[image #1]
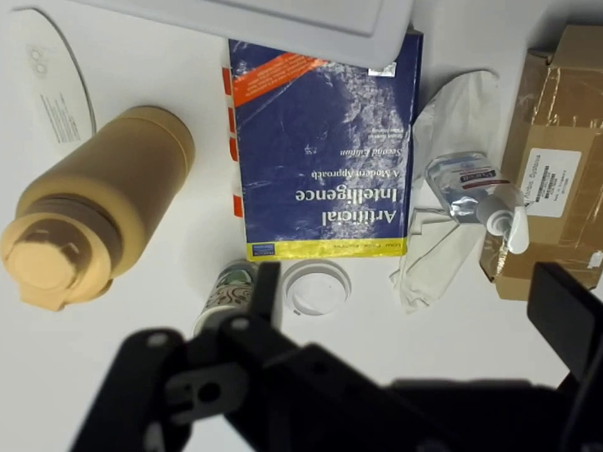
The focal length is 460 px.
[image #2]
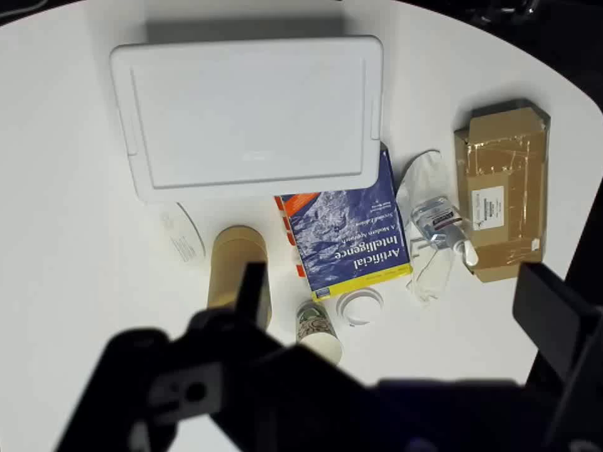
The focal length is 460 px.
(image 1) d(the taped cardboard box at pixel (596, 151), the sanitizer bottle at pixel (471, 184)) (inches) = 5.7
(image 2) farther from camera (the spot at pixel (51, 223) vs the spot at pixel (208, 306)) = spot at pixel (51, 223)
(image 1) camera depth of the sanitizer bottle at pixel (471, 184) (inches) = 17.4
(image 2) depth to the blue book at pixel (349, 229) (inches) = 30.2
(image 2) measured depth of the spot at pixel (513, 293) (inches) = 36.0
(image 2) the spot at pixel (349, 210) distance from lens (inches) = 29.6
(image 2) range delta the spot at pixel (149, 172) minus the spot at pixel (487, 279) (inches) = -9.4
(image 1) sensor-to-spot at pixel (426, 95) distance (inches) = 19.3
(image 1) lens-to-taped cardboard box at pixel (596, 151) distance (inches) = 18.2
